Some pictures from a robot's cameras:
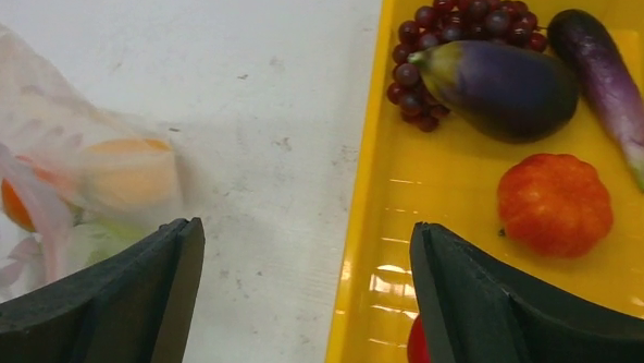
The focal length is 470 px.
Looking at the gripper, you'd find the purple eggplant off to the right in this shot.
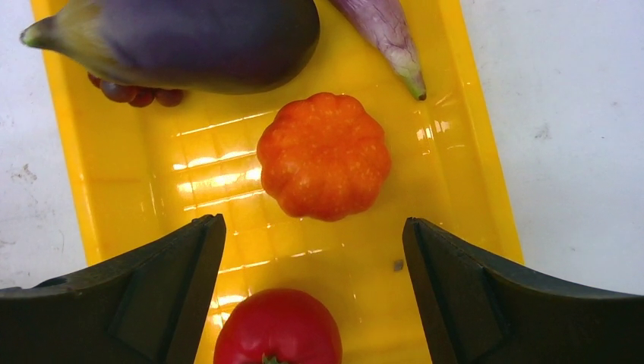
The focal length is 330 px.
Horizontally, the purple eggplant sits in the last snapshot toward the left.
